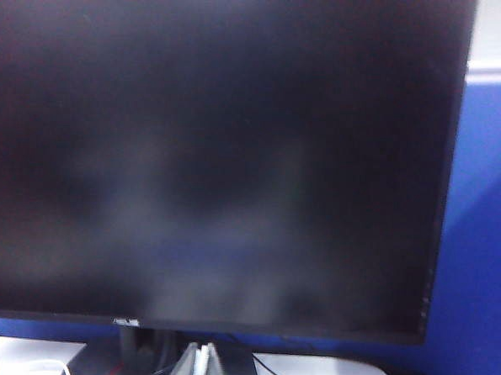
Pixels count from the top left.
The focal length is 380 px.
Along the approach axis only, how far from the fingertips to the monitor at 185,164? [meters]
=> 0.262 m.
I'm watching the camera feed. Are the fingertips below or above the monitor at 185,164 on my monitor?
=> The fingertips appear below the monitor at 185,164 in the photo.
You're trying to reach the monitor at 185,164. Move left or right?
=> I'd say left.
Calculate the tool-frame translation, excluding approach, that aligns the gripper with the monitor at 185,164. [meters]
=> Move 0.044 m to the left and 0.078 m down.
